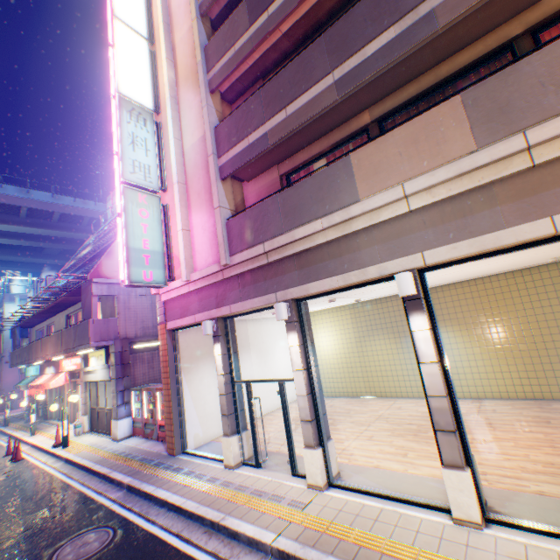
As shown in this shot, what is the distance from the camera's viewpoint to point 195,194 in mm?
9562

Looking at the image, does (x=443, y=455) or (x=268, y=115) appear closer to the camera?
(x=443, y=455)

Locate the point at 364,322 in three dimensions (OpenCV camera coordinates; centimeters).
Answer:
(402, 202, 1333)

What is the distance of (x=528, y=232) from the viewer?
4.21 metres

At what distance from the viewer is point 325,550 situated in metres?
4.43

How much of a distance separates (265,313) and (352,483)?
6935mm

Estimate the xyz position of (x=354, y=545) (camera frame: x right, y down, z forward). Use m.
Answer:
(1.19, 4.22, 4.45)

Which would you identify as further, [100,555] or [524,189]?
[100,555]

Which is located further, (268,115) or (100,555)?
(268,115)

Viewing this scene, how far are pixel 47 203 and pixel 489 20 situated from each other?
48597 millimetres

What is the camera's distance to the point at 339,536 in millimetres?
4672

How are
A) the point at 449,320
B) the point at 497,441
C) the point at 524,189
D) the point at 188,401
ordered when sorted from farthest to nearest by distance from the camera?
1. the point at 449,320
2. the point at 188,401
3. the point at 497,441
4. the point at 524,189

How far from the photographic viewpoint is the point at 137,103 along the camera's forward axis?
10500 mm

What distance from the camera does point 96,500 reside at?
770 centimetres

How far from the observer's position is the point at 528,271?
9.80m

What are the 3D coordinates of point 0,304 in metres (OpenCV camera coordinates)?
(-33.57, 2.99, 33.62)

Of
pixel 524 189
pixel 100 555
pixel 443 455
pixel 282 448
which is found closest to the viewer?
pixel 524 189

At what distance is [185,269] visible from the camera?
9.12 m

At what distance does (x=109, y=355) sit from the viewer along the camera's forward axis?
13656 millimetres

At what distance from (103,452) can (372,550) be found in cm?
1095

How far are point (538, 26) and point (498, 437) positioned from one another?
358 inches

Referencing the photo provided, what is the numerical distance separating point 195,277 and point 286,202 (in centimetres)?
403

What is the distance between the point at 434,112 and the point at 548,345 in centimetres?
926
